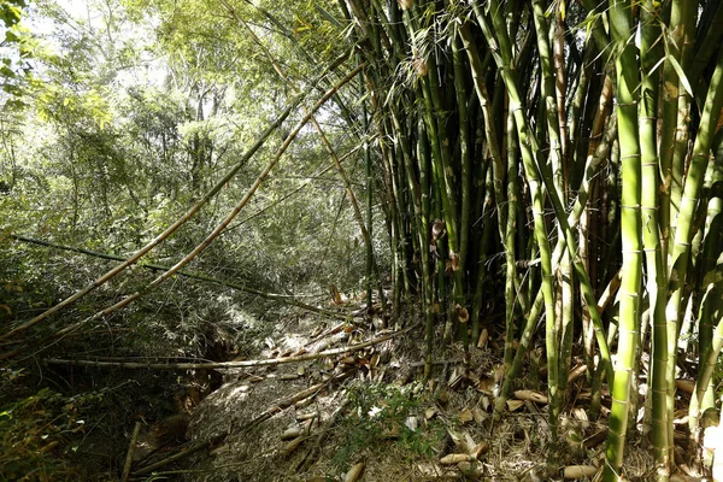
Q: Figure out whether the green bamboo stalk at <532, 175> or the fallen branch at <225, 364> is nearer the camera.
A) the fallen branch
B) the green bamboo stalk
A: B)
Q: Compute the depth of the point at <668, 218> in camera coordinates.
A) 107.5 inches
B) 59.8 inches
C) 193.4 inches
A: A)
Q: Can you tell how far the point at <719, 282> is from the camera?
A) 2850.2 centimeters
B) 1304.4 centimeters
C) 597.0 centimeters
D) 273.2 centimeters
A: D)
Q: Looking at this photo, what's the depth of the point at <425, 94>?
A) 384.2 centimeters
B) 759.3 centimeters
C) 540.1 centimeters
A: A)
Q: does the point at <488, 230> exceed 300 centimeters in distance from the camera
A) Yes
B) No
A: A)
